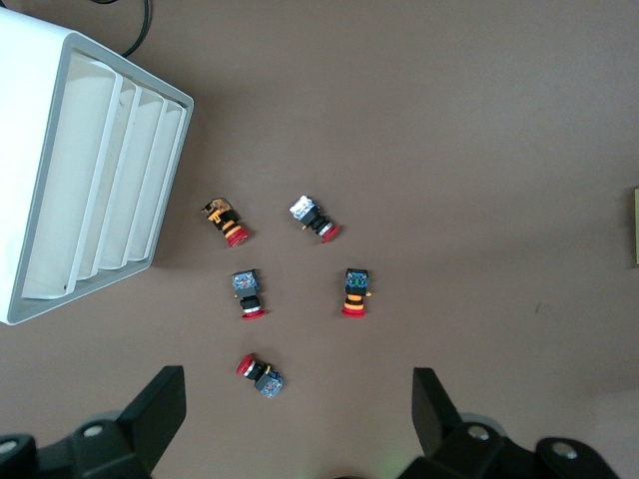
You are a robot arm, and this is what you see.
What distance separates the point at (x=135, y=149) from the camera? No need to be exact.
50 cm
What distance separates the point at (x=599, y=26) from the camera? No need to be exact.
57 cm
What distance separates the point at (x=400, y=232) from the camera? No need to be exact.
63 cm
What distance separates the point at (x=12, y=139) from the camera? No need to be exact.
34 cm
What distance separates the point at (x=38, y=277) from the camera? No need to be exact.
40 cm
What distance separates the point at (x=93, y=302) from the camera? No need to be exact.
67 cm
